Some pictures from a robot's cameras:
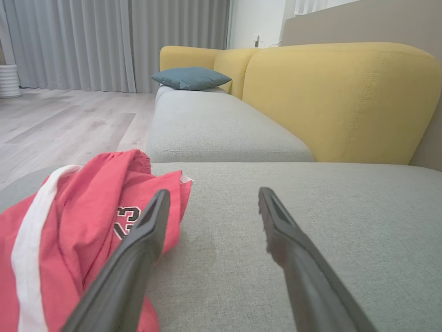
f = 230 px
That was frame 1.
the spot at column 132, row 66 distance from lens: 3.3 metres.
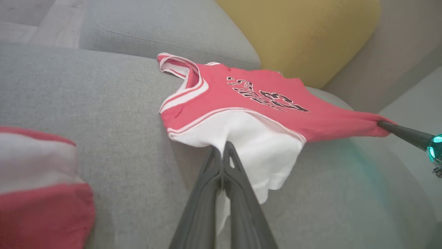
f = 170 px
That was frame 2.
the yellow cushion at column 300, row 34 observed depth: 0.6 metres.
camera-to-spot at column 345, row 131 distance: 0.3 metres.
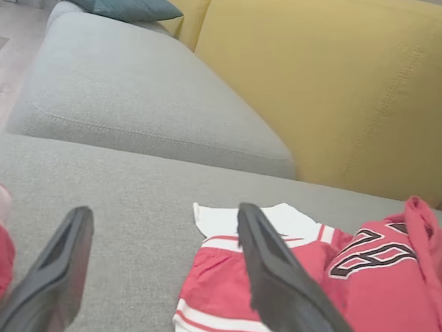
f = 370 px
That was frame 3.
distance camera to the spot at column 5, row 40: 2.0 metres.
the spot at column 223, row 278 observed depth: 0.3 metres.
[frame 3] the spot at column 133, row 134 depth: 0.6 metres.
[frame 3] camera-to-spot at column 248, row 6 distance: 1.3 metres.
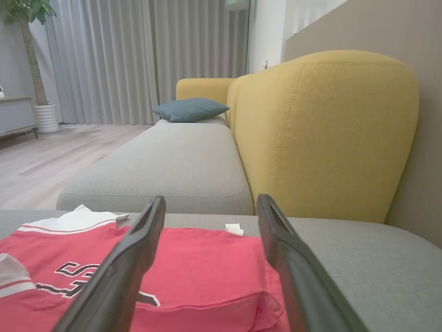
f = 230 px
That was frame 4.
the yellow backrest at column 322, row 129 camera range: 0.5 metres.
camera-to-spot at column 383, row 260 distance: 0.3 metres.
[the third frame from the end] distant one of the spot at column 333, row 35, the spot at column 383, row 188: The spot at column 333, row 35.
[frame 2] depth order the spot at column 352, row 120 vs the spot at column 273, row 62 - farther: The spot at column 273, row 62.
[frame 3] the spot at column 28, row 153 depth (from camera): 0.4 metres.
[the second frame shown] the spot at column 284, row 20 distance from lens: 0.6 metres.
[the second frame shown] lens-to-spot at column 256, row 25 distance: 0.7 metres.
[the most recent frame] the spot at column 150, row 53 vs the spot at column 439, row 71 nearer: The spot at column 439, row 71.
